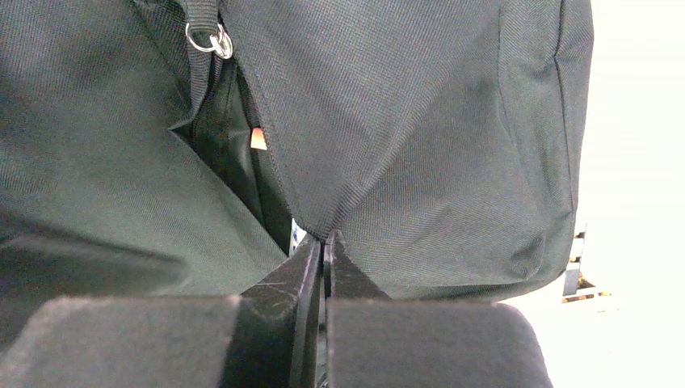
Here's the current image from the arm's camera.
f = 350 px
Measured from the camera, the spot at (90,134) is 178 mm away.
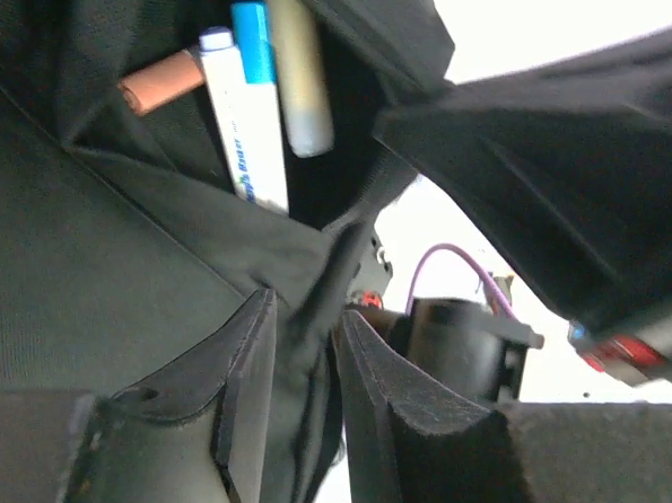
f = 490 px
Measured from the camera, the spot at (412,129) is 141 mm away.
